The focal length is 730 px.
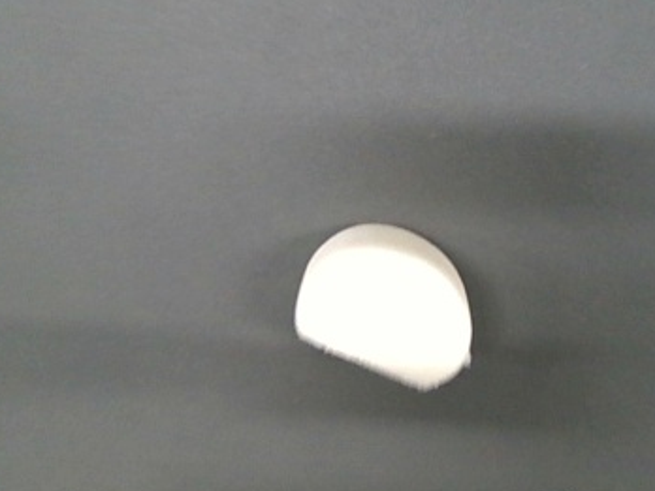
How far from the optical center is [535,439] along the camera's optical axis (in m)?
0.291

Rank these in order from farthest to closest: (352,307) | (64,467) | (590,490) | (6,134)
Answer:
(64,467), (590,490), (6,134), (352,307)

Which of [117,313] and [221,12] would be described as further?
[117,313]

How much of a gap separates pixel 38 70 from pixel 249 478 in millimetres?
181

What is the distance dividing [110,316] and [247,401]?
0.211 ft

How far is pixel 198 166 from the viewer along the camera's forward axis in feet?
0.891

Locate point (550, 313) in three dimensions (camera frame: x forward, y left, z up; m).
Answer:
(0.275, -0.086, -0.026)

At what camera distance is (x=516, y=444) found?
0.962 ft

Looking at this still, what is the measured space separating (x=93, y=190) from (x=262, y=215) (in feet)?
0.210

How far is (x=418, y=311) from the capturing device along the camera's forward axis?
253mm

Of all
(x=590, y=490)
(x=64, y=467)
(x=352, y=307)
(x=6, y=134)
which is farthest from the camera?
(x=64, y=467)

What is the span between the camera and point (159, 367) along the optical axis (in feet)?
0.978

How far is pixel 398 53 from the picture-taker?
0.828ft

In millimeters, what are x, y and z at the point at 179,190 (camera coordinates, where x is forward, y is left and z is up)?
(275, 54, 20)

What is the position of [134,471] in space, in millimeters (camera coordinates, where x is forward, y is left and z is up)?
(315, 82, -97)

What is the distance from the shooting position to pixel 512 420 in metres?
0.290

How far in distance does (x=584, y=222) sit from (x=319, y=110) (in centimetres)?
10.5

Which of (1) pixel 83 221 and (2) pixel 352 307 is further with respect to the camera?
(1) pixel 83 221

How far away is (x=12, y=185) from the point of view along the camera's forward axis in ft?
0.922

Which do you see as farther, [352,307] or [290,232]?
[290,232]

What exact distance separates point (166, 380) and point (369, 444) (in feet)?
0.286

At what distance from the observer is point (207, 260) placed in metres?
0.282

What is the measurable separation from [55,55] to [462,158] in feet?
0.487
